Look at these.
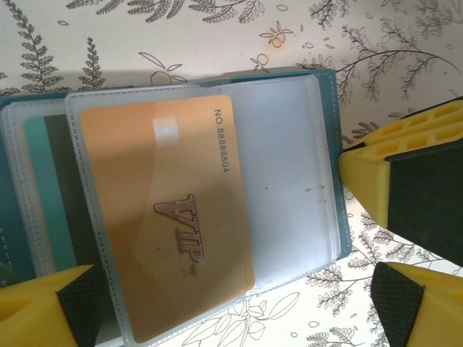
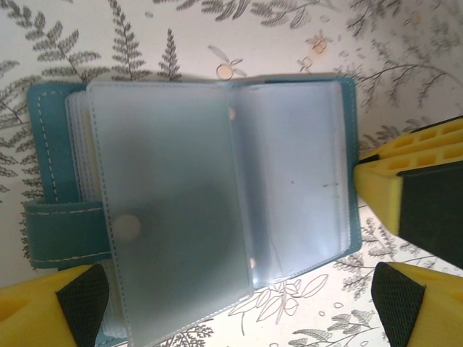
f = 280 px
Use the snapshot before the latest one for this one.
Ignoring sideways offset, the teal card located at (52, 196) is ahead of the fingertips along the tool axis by 0.012 metres.
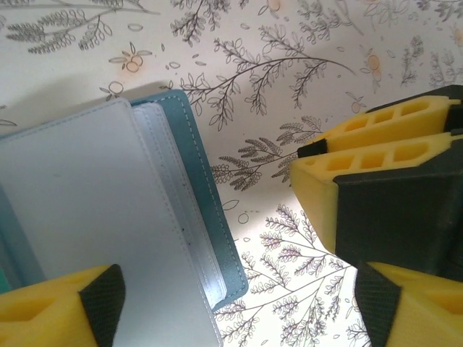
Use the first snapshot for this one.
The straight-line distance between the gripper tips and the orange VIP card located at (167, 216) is 0.033 metres.
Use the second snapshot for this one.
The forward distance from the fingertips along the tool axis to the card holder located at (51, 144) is 0.026 metres.
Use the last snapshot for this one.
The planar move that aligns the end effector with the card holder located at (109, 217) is 0.047 metres to the left and 0.013 metres up.
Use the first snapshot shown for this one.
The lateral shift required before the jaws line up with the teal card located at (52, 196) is 0.063 metres to the left.
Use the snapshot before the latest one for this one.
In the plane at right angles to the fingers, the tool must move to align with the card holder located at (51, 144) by 0.068 metres to the left and 0.037 metres up.
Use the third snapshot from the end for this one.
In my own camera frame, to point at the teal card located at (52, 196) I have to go up.
